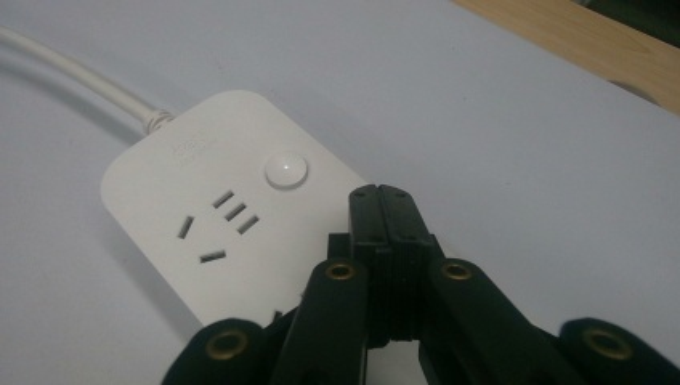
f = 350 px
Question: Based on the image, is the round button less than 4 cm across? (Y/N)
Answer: Y.

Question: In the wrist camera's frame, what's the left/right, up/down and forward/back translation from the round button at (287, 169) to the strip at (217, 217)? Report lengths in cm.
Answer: left 2.1, down 1.6 and back 0.8

